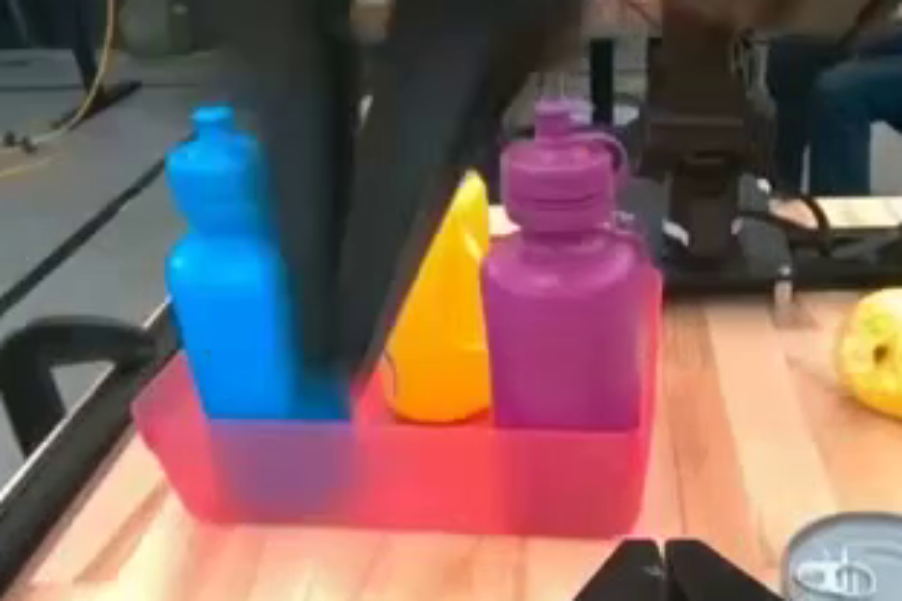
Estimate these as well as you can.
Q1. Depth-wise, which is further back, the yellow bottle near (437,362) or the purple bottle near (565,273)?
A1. The yellow bottle, it's more distant.

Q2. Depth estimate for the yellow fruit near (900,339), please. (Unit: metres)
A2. It's about 0.519 m away.

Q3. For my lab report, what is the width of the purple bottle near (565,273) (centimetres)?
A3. The purple bottle near (565,273): about 7.1 cm.

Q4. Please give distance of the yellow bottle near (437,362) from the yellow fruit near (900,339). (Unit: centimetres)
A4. Around 25.6 cm, point to point.

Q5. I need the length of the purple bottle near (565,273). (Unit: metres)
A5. I'd say 0.141 m.

